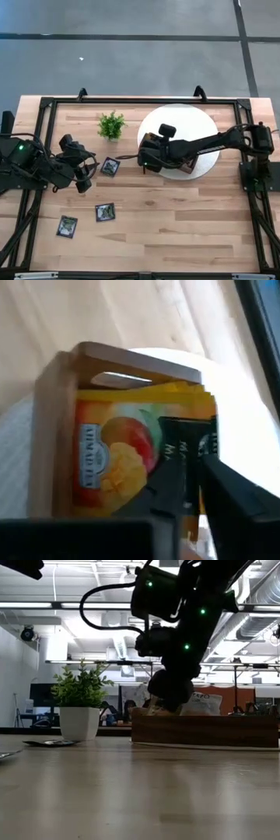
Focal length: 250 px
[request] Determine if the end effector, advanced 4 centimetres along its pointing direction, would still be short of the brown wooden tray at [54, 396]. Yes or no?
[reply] no
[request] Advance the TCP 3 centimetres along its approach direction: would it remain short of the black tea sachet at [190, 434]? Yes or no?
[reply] no
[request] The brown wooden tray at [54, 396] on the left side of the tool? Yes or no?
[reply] yes
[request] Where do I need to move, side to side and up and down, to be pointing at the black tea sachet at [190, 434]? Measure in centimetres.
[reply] left 0.2, then up 0.9
